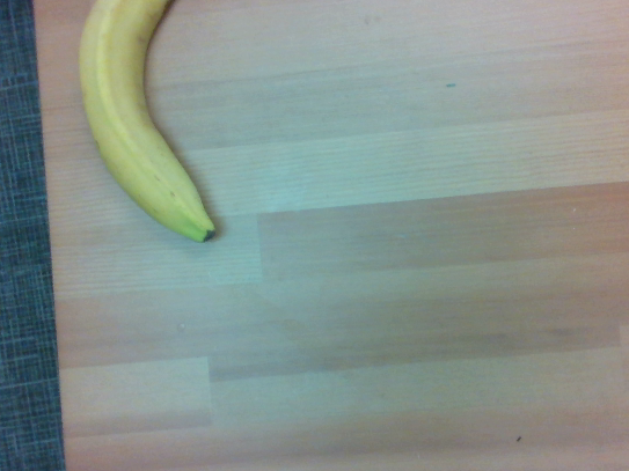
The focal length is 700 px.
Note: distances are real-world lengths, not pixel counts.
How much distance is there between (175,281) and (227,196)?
0.06 metres

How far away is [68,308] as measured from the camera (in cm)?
44.6

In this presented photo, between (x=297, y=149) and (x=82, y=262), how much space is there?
15.3cm

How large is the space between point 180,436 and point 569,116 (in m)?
0.31

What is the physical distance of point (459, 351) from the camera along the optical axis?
431 millimetres

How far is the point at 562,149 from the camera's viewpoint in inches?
17.08

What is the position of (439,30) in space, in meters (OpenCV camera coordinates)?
(0.078, -0.128, 0.441)

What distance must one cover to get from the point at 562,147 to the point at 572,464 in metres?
0.19

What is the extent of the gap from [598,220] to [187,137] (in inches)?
10.23

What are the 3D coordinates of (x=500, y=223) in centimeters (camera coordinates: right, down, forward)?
(11.5, -0.7, 43.4)

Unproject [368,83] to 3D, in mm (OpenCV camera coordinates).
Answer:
(34, -96, 442)

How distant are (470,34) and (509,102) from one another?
4.9cm

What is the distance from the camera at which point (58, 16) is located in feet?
1.49

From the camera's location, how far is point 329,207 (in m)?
0.44

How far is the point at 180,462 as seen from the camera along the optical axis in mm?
437

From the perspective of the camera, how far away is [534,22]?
43.8 cm

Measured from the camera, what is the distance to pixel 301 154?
0.44 m

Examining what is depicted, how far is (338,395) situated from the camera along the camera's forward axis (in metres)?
0.43
